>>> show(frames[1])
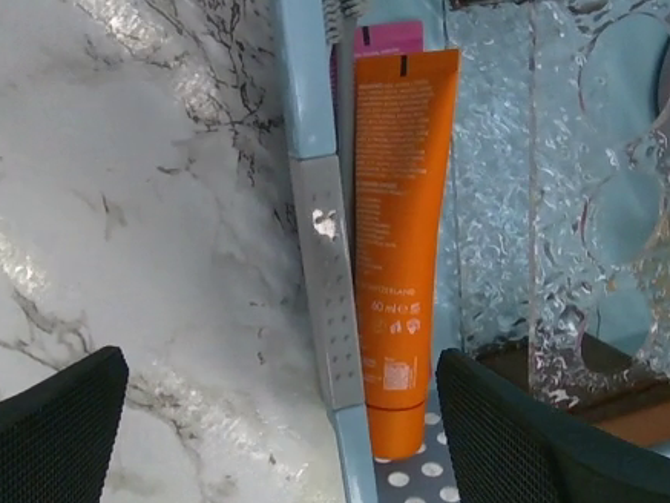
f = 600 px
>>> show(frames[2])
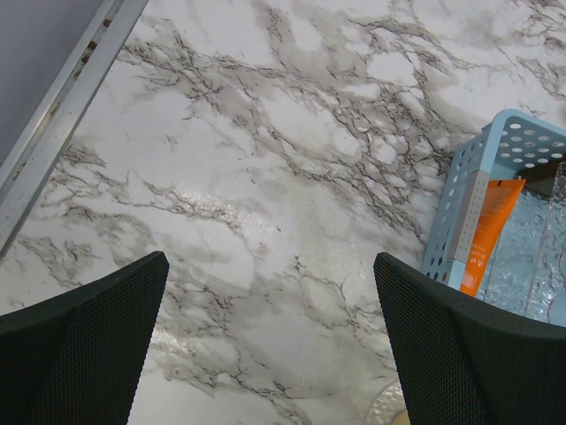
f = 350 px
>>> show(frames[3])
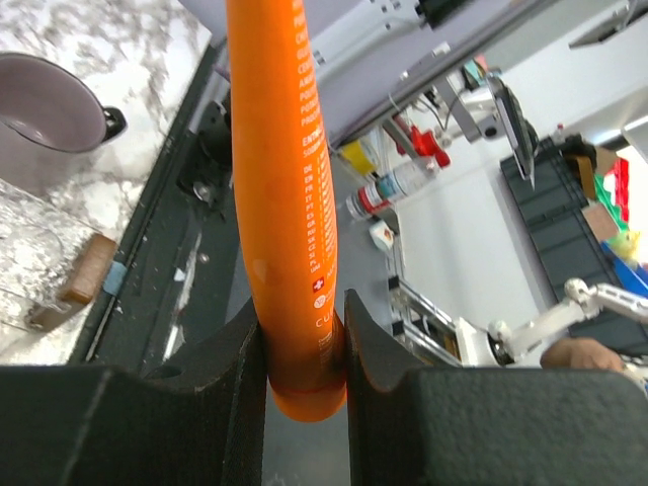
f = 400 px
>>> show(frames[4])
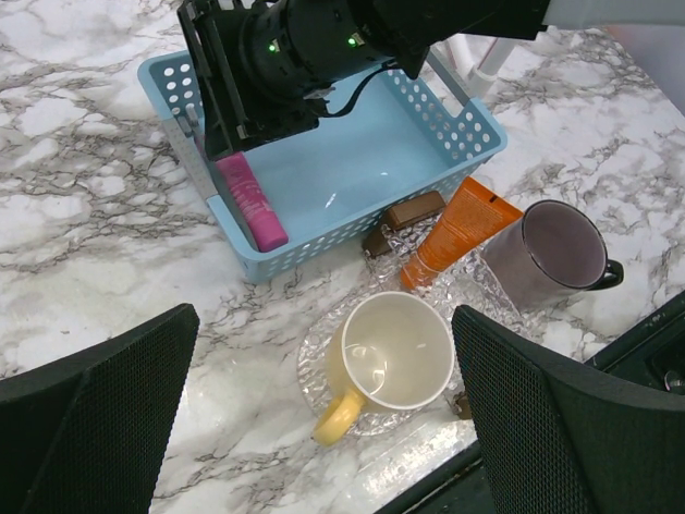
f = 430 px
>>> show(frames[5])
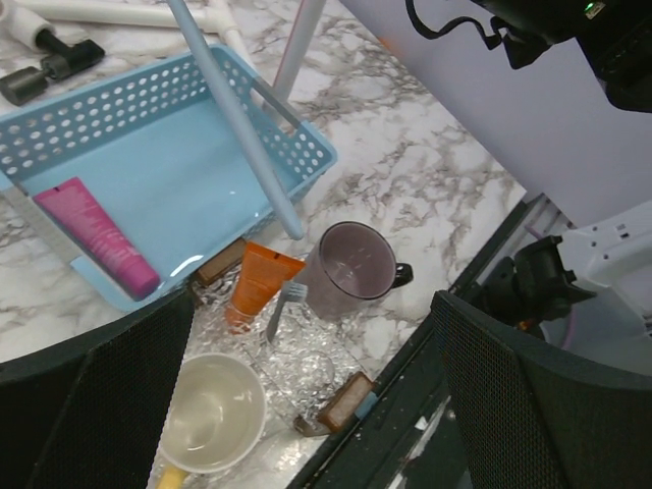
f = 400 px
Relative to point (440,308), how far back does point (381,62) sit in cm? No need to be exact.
62 centimetres

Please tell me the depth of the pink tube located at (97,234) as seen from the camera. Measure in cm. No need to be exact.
38 centimetres

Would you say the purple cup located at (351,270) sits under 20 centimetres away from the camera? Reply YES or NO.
NO

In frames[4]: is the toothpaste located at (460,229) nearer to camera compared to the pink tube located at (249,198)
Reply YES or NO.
YES

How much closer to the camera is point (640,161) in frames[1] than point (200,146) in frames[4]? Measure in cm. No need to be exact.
20 centimetres

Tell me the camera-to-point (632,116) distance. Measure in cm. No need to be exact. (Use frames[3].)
260 centimetres

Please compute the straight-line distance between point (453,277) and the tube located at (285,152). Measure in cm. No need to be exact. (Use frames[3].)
265 centimetres

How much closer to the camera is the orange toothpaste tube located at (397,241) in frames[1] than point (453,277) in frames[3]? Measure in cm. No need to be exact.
237 centimetres

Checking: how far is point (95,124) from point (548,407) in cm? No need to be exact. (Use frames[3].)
41 centimetres

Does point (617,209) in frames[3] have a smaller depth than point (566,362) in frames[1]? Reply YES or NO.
NO

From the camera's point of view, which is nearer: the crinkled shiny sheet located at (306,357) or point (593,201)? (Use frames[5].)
the crinkled shiny sheet located at (306,357)

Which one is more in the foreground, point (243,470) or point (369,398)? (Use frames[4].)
point (369,398)

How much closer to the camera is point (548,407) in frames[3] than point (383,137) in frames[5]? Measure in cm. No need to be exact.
63 centimetres

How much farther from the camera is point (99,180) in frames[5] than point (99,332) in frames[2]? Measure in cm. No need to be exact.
34 centimetres

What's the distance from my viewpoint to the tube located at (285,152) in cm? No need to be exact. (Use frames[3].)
8 centimetres

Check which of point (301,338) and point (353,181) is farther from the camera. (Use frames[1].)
point (301,338)

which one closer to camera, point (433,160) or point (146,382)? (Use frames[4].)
point (146,382)

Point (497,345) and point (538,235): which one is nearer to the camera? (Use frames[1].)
point (538,235)

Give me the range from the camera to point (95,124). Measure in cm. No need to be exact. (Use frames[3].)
35 centimetres

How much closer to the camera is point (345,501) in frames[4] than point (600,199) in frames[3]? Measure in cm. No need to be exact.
192 centimetres

